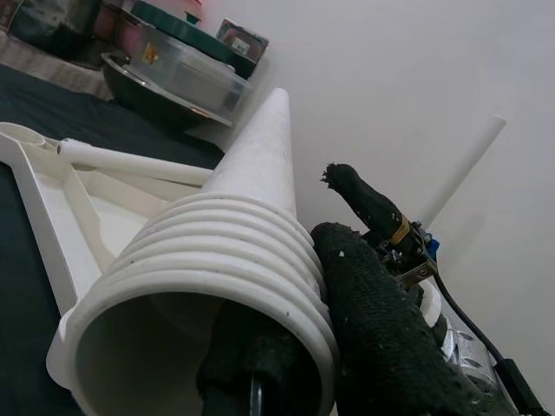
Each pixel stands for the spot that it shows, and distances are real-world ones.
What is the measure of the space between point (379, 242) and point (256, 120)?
10.8 centimetres

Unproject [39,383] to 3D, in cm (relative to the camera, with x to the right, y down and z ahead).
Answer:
(-15.9, 11.4, 23.2)

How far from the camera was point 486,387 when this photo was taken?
233 mm

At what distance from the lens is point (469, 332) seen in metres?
0.257

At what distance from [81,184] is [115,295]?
16.68 inches

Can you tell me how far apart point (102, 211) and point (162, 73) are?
2.019ft

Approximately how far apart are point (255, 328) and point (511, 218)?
0.742m

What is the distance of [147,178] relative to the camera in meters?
0.538

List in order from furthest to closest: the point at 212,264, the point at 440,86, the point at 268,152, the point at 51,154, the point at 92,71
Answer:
the point at 92,71
the point at 440,86
the point at 51,154
the point at 268,152
the point at 212,264

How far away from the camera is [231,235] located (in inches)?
2.70

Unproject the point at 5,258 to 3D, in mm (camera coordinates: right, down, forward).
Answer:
(-236, 42, 300)

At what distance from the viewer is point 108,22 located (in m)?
1.035

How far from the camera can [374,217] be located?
212mm

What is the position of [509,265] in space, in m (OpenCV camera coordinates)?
(0.426, 0.104, 0.656)

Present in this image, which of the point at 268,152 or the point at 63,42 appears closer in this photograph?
the point at 268,152

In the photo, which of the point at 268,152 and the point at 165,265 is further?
the point at 268,152

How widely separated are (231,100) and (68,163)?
689mm

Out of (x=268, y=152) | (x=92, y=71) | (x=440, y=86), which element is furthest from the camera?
(x=92, y=71)

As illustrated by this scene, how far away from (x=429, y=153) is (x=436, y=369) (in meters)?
0.758

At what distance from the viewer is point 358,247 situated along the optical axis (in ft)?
0.257

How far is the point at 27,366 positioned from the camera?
23.7 centimetres

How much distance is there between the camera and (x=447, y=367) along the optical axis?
6.2cm

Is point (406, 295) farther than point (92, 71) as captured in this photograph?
No
